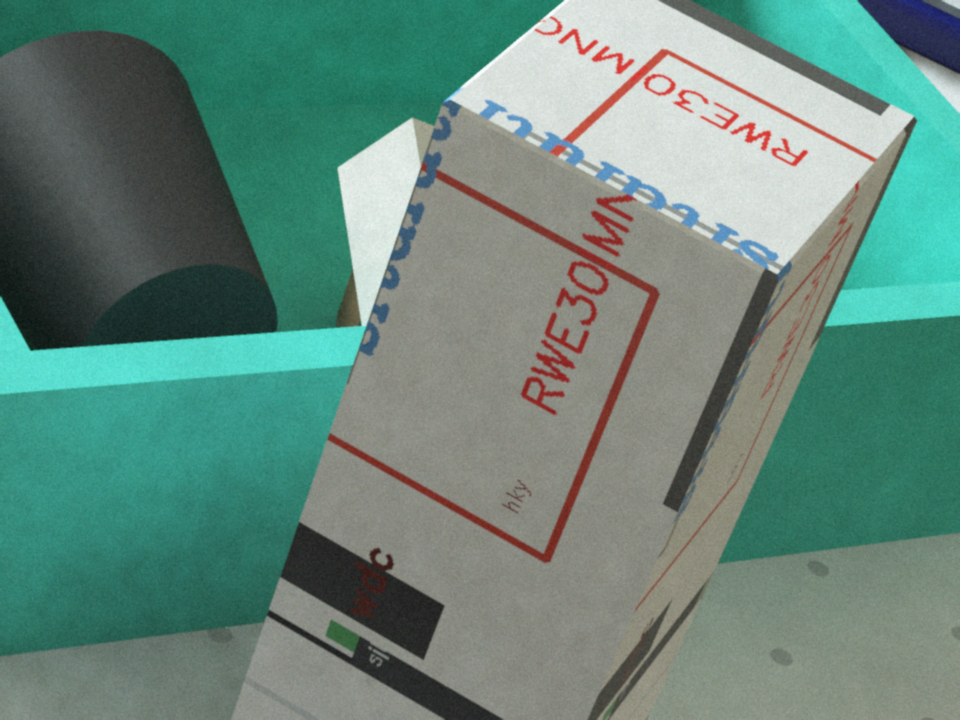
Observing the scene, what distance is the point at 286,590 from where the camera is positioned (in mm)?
581

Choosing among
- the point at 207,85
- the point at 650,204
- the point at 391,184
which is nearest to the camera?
the point at 650,204

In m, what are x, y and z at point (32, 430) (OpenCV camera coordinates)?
(-0.089, 0.014, 0.626)

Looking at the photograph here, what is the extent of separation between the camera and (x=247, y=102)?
0.856m

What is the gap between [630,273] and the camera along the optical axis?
1.696ft

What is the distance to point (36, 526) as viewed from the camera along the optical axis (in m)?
0.645

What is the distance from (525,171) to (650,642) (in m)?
0.114

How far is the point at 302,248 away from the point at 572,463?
284 millimetres

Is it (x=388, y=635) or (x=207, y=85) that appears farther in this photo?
(x=207, y=85)

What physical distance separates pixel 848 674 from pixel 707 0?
9.09 inches

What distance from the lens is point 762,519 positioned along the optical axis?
761 mm

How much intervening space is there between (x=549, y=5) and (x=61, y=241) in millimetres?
229

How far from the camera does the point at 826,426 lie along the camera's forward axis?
747 mm

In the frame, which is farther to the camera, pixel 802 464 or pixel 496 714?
pixel 802 464

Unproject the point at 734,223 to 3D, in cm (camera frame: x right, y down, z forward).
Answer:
(4.2, -2.2, 51.4)

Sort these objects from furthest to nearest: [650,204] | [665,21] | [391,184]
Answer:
[391,184]
[665,21]
[650,204]

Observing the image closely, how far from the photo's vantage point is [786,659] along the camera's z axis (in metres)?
0.743

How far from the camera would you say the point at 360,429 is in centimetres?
55.6

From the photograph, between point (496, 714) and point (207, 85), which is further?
point (207, 85)

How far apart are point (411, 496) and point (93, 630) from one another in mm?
141

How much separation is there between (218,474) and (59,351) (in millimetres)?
49

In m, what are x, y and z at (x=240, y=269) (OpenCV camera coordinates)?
(-0.053, -0.020, 0.697)

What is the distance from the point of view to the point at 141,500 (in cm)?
65.5
